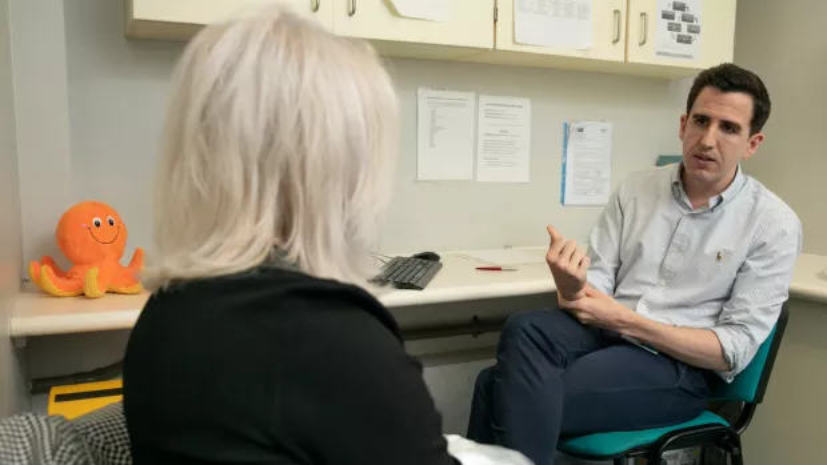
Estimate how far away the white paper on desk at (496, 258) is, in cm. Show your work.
Edge pixels: (460, 255), (544, 253)
Physical size ≈ 29.4 cm
Apparent size = sqrt((544 - 460)^2 + (255 - 253)^2) = 84 px
Focal length ≈ 640 px
Distance from the camera = focal length * physical size / apparent size = 640 * 29.4 / 84 = 224.0 cm
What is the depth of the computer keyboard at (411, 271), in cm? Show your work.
Edge pixels: (373, 281), (442, 263)
Physical size ≈ 20.1 cm
Apparent size = sqrt((442 - 373)^2 + (281 - 263)^2) = 71 px
Distance from the camera = focal length * physical size / apparent size = 640 * 20.1 / 71 = 181.2 cm
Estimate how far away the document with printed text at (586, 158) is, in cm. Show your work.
Edge pixels: (587, 121), (585, 206)
Physical size ≈ 33.8 cm
Apparent size = sqrt((587 - 585)^2 + (206 - 121)^2) = 85 px
Distance from the camera = focal length * physical size / apparent size = 640 * 33.8 / 85 = 254.5 cm
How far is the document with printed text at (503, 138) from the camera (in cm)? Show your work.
Edge pixels: (505, 96), (502, 182)
Physical size ≈ 32.1 cm
Apparent size = sqrt((505 - 502)^2 + (182 - 96)^2) = 86 px
Distance from the camera = focal length * physical size / apparent size = 640 * 32.1 / 86 = 238.9 cm
